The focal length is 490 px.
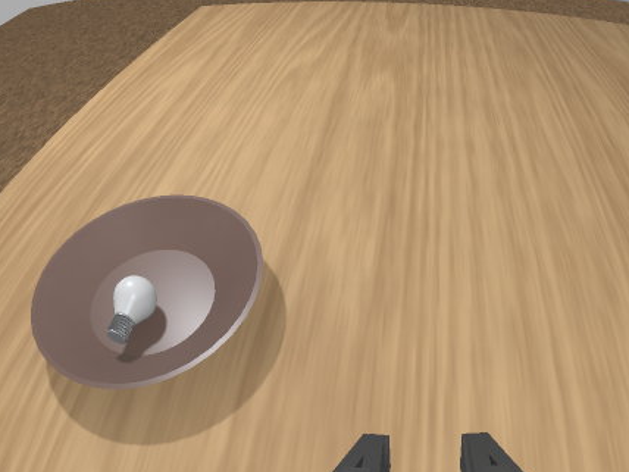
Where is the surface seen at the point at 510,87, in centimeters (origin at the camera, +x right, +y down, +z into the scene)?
(19.0, -14.6, 43.3)

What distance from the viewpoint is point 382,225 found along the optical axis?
0.999 feet

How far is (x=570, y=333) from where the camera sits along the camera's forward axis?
0.228m

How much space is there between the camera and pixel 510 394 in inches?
8.23

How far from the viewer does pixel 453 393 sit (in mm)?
215

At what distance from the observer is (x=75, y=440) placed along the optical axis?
21.2cm

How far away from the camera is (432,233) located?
29.5cm

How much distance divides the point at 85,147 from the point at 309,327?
0.958 feet

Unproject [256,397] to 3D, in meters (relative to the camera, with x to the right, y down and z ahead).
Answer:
(-0.030, 0.077, 0.225)

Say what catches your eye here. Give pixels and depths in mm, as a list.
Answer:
- bulb (131, 306): 243 mm
- plate (185, 275): 283 mm

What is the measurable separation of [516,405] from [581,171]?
0.685ft

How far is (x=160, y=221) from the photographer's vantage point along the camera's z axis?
306mm

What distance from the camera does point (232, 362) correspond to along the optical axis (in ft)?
0.791
